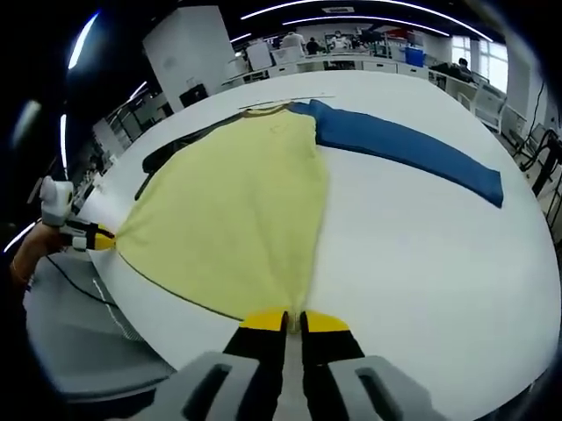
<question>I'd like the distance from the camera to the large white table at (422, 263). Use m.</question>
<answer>0.115</answer>
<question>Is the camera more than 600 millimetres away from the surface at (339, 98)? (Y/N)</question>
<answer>N.</answer>
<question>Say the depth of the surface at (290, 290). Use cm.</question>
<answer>12.5</answer>
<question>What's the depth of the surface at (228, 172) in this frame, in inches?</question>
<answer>9.4</answer>
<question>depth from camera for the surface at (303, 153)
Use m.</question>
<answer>0.217</answer>
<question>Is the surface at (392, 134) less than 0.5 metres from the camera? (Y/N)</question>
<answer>Y.</answer>
